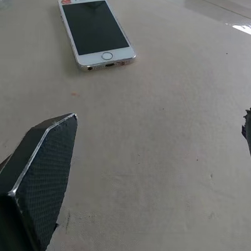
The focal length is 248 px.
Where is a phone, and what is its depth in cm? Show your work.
Pixel: (94, 29)
Edge pixels: (69, 39), (118, 23)
Apparent size = √((118 - 69)² + (39 - 23)²) = 52 px
Physical size ≈ 5.4 cm
Distance = focal length · physical size / apparent size = 248 · 5.4 / 52 = 25.8 cm
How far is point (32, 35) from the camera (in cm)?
24.4
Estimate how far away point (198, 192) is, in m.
0.15
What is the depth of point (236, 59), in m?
0.23
